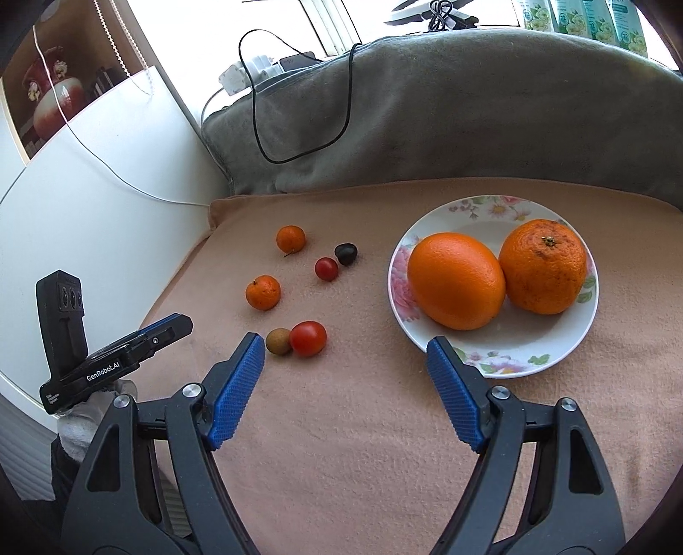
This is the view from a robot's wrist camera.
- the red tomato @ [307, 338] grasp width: 1.3 in
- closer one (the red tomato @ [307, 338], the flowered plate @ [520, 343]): the flowered plate
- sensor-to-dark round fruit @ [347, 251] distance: 11.0 in
